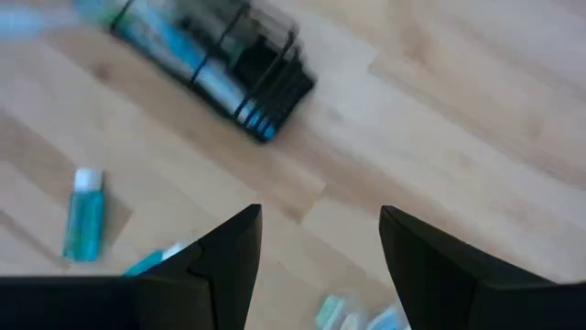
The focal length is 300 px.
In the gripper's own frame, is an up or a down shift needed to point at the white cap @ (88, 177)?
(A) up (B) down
(B) down
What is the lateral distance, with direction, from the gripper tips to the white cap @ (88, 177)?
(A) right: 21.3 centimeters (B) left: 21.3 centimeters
(B) left: 21.3 centimeters
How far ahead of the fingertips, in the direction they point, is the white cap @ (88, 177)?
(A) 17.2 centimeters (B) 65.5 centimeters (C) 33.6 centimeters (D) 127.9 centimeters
(A) 17.2 centimeters
